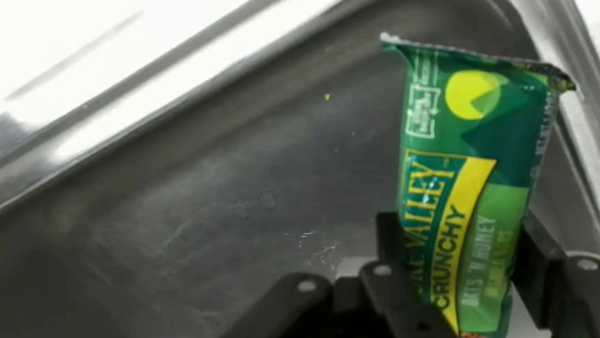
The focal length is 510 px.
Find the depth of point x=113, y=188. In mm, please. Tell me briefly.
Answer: It's about 406 millimetres away.
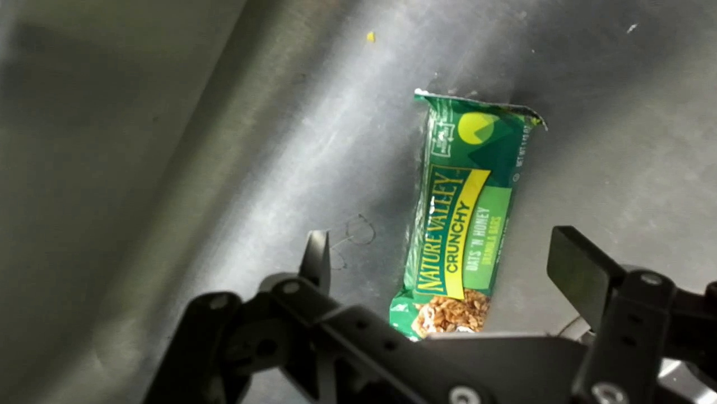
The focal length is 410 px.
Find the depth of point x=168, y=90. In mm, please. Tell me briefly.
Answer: It's about 145 millimetres away.
